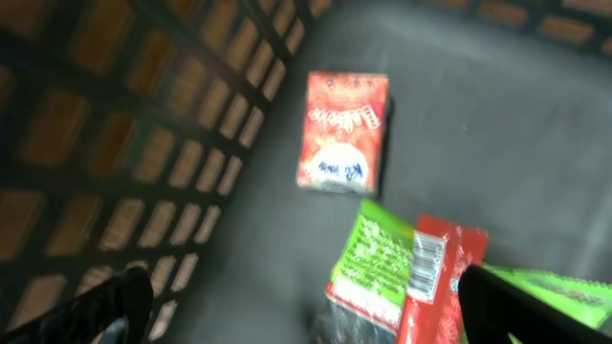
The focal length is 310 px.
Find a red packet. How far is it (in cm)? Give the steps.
Location: (347, 95)
Opposite edges: (336, 190), (349, 74)
Span in pixels = √((349 - 336)² + (190 - 74)²) = 117 px
Real span ≈ 7.5 cm
Distance from the camera = focal length · real span / span in pixels = 310 · 7.5 / 117 = 19.9 cm
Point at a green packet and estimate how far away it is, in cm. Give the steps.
Location: (370, 272)
Opposite edges: (359, 312), (399, 219)
Span in pixels = √((399 - 359)² + (312 - 219)²) = 101 px
Real span ≈ 6.2 cm
Distance from the camera = focal length · real span / span in pixels = 310 · 6.2 / 101 = 19.0 cm
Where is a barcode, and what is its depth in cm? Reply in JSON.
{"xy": [427, 249], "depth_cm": 16.1}
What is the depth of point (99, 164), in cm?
11.9
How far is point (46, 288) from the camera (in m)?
0.117
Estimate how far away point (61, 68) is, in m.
0.096
